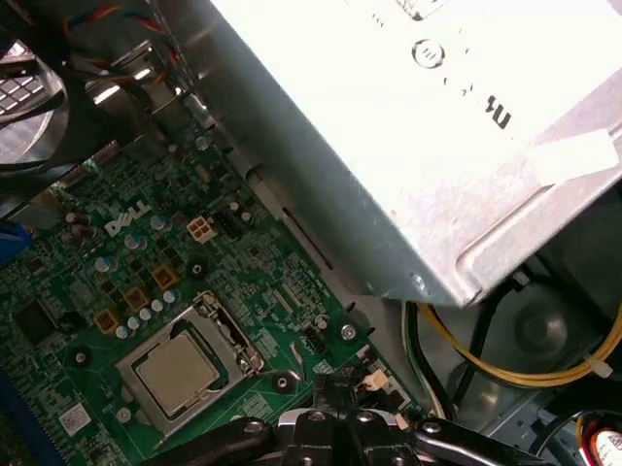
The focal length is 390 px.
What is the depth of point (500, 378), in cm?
16.3
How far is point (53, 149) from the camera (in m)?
0.155
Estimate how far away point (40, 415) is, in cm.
19.6
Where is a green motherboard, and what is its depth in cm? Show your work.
Position in the image: (162, 228)
Opposite edges: (43, 427), (300, 248)
Apparent size = sqrt((300 - 43)**2 + (427 - 248)**2) = 313 px
Real size ~ 16.2 cm
Distance from the camera = focal length * real size / apparent size = 390 * 16.2 / 313 = 20.2 cm
